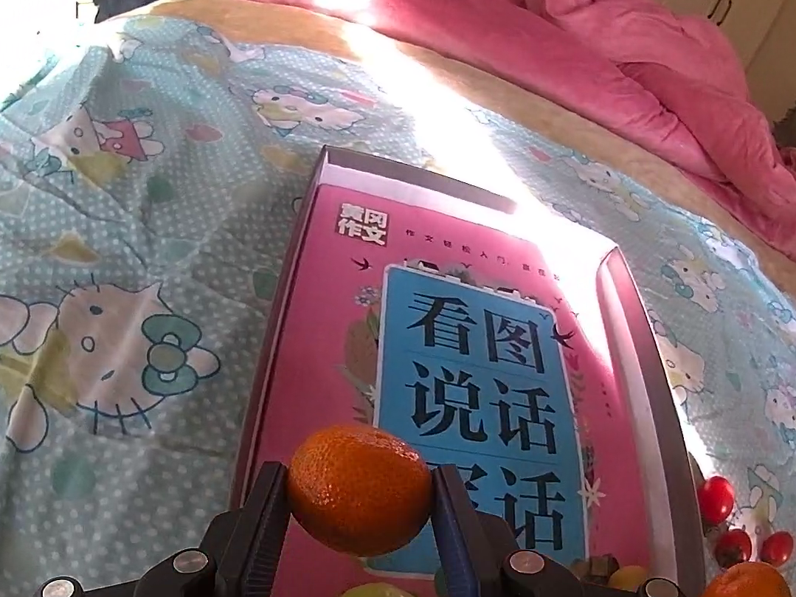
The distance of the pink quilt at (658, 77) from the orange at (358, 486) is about 37.3 inches.
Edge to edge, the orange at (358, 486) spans 1.4 inches.
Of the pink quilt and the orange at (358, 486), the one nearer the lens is the orange.
